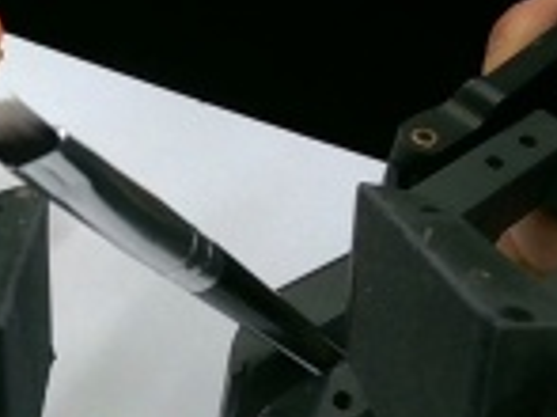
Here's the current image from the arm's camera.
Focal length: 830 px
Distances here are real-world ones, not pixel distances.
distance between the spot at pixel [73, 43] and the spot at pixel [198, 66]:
19.0 cm.
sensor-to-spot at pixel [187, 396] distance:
30.0 cm.
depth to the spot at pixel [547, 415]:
7.8 cm.
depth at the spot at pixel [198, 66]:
102.7 cm.
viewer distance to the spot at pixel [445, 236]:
9.0 cm.
